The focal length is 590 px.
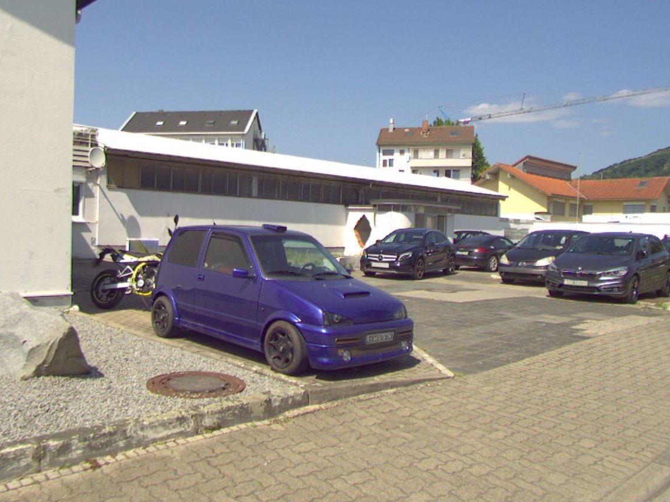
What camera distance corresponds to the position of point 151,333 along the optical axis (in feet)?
23.5

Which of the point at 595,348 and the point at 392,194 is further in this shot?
the point at 392,194

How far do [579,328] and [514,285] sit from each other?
800 cm

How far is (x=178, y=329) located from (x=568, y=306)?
8382 mm

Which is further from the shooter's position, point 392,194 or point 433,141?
point 433,141

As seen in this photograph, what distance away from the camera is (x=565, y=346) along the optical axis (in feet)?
26.1

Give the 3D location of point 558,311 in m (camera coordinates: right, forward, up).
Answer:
(4.03, 11.52, -1.05)

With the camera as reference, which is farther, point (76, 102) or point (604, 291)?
point (604, 291)

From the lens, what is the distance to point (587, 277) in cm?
1406

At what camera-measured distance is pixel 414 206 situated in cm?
2492

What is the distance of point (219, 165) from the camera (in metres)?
21.7

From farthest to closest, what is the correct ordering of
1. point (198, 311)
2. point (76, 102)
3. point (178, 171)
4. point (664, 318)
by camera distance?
point (178, 171) → point (664, 318) → point (76, 102) → point (198, 311)

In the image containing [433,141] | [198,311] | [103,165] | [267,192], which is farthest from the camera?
[433,141]

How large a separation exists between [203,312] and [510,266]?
42.9ft

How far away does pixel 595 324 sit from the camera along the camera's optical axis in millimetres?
9862

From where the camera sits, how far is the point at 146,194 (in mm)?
19336

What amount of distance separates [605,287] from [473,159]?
69451mm

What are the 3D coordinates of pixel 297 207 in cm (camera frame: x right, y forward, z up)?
(-162, 2473, 177)

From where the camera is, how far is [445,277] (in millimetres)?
18934

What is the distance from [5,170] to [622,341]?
28.0 feet

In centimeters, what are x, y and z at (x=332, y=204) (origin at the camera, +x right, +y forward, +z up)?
(-18, 2636, 200)

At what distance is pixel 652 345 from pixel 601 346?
80 cm

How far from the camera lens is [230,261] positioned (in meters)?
6.85
